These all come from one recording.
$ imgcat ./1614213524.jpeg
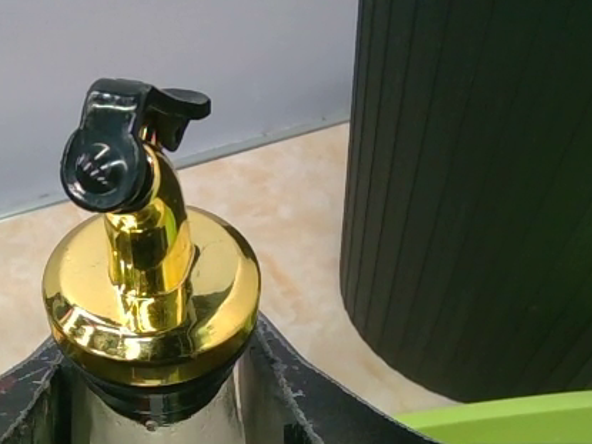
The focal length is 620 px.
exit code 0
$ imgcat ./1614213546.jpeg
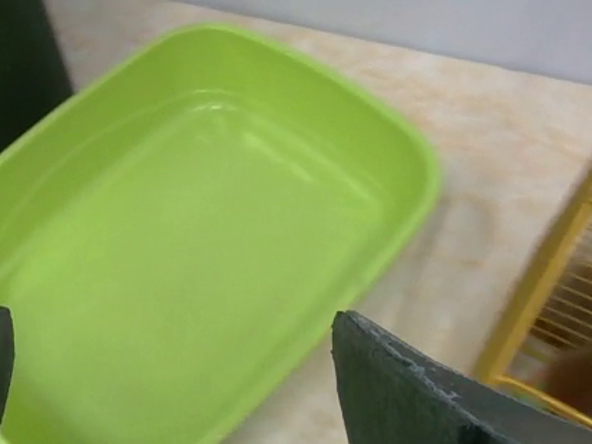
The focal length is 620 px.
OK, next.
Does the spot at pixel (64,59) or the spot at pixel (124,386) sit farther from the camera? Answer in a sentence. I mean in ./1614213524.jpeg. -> Between the spot at pixel (64,59) and the spot at pixel (124,386), the greater distance from the camera belongs to the spot at pixel (64,59).
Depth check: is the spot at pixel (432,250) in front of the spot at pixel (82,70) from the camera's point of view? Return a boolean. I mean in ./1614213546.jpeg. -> True
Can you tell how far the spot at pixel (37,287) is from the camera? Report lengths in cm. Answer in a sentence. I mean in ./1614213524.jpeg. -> The distance between the lens and the spot at pixel (37,287) is 42.4 cm.
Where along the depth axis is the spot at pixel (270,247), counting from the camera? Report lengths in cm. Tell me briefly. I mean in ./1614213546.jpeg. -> The spot at pixel (270,247) sits 50.3 cm from the camera.
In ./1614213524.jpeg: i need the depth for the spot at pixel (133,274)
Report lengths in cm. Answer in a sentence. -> The depth at the spot at pixel (133,274) is 8.6 cm.
